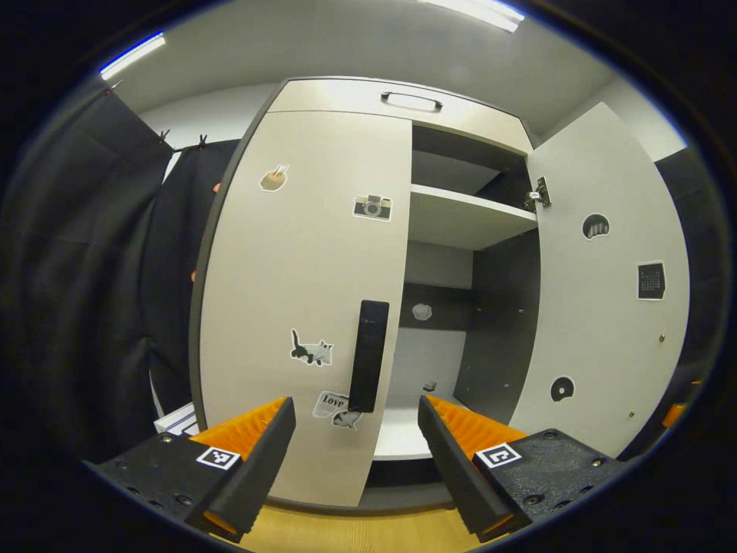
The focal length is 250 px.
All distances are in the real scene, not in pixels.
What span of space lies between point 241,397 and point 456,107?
0.65 metres

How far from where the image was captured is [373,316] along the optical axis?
0.826 ft

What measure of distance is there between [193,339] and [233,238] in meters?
0.17

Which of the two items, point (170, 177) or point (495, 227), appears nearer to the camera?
point (495, 227)

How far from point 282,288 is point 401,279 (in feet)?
0.47

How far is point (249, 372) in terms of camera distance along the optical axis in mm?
268

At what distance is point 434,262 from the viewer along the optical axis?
1.981ft

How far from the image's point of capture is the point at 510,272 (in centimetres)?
43.3

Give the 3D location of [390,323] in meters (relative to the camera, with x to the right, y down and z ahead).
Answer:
(0.026, 0.063, 0.284)

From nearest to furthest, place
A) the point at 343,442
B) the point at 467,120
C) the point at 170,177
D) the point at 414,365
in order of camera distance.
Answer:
the point at 343,442 < the point at 467,120 < the point at 414,365 < the point at 170,177

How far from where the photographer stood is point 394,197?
0.30 metres

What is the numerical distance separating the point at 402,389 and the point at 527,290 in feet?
1.37

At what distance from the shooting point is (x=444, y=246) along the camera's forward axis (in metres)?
0.61

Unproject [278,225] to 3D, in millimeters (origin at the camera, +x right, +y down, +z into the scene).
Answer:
(-115, -75, 293)

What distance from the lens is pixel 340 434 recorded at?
26.7 centimetres

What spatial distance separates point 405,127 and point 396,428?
613 mm

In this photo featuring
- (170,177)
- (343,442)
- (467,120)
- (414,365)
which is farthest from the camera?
(170,177)

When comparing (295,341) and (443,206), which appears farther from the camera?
(443,206)

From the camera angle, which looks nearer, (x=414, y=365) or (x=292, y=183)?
(x=292, y=183)

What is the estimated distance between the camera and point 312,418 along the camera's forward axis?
10.51 inches

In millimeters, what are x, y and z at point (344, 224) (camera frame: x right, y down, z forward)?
(-30, -73, 298)

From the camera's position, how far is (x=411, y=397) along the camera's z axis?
577 mm

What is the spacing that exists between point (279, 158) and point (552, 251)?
0.44m
